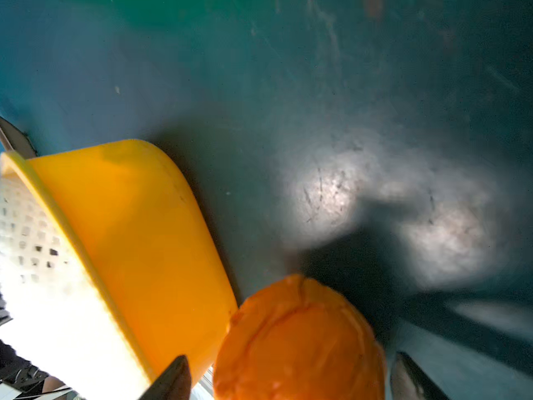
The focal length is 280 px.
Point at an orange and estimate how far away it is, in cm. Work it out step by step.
Location: (299, 364)
Edges: (213, 377), (384, 377)
Apparent size = 384 - 213 = 171 px
Physical size ≈ 5.9 cm
Distance = focal length · physical size / apparent size = 280 · 5.9 / 171 = 9.7 cm
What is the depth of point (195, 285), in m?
0.155
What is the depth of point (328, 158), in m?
0.099
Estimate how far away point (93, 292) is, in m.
0.116
